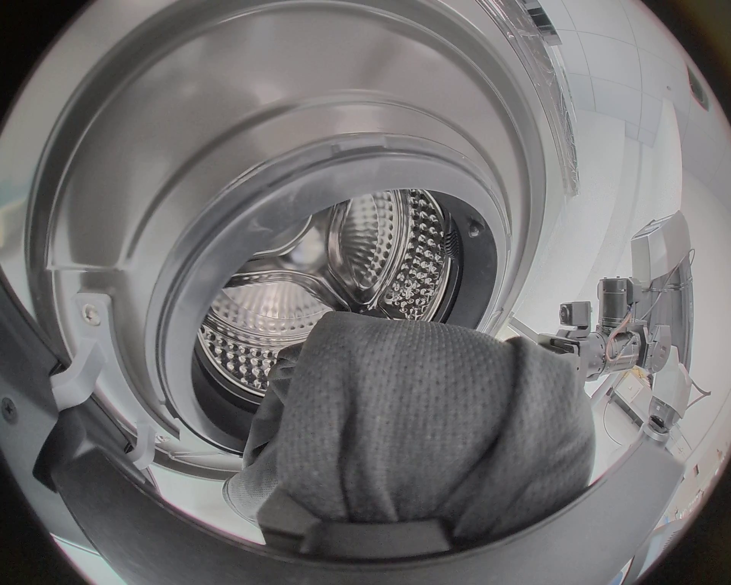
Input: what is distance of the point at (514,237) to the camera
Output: 6.6 inches
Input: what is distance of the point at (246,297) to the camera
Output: 14.1 inches
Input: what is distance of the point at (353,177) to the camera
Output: 2.5 inches
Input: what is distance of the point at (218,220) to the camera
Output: 2.0 inches
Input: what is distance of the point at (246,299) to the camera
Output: 14.1 inches
